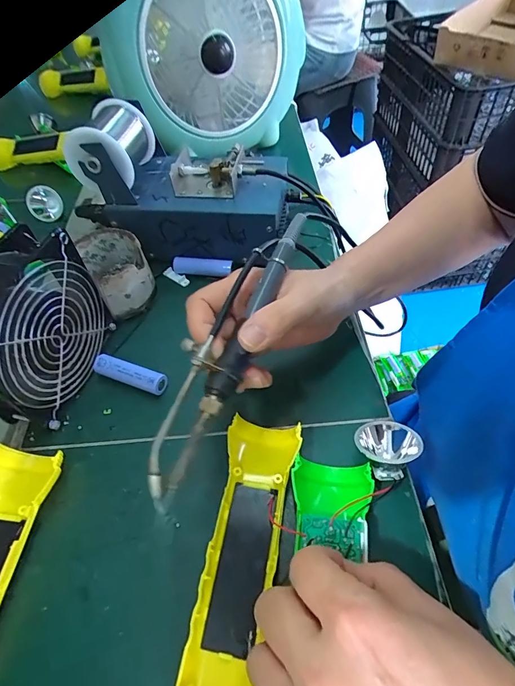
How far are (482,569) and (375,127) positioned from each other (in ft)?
5.20

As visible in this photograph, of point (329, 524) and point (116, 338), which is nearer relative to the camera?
point (329, 524)

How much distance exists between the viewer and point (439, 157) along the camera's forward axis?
40.19 inches

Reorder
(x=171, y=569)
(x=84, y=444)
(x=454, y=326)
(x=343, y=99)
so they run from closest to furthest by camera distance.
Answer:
(x=171, y=569), (x=84, y=444), (x=454, y=326), (x=343, y=99)

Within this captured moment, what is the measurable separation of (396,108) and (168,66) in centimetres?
101.6

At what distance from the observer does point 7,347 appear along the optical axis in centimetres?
24.4

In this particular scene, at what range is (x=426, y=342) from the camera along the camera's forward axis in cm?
109.8

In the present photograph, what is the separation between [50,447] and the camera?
0.982 ft

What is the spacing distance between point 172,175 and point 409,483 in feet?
1.15

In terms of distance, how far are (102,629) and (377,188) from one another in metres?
0.81

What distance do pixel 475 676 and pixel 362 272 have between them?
0.773 ft

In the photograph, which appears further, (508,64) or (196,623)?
(508,64)

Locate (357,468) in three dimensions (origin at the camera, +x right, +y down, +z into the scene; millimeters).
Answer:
(69, 87, 259)

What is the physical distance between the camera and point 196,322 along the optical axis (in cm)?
23.6

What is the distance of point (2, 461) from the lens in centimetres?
27.3

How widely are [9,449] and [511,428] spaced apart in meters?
0.32

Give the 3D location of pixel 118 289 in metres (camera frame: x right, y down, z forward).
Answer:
(-0.129, -0.050, 0.348)

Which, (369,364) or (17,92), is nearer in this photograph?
(369,364)

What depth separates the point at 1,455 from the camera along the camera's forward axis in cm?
27.4

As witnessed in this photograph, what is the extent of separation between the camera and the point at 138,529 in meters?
0.26

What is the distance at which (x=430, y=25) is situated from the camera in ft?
4.00

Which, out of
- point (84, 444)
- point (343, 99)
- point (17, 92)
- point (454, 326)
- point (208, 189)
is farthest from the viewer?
point (343, 99)

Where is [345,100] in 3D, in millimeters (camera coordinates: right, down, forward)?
(341, -937, 1447)
